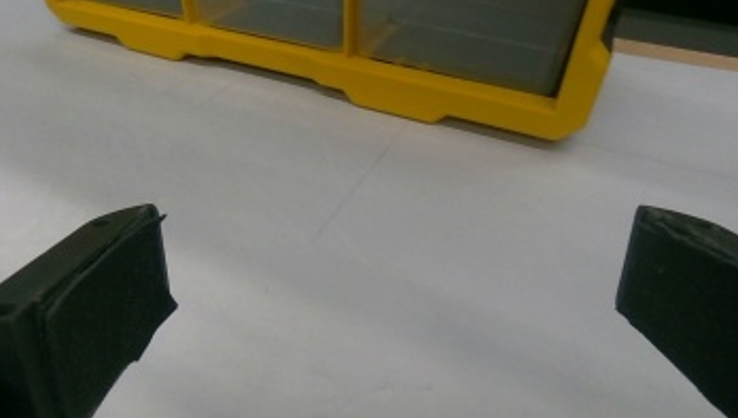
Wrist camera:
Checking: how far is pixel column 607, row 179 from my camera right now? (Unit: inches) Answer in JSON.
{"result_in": 9.0}
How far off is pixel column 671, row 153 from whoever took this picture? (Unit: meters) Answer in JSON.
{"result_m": 0.248}
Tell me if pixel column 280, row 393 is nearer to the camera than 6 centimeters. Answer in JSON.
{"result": false}
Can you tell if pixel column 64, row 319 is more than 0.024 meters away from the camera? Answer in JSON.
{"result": true}
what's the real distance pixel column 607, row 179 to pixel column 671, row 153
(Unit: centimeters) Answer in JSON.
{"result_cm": 4.9}
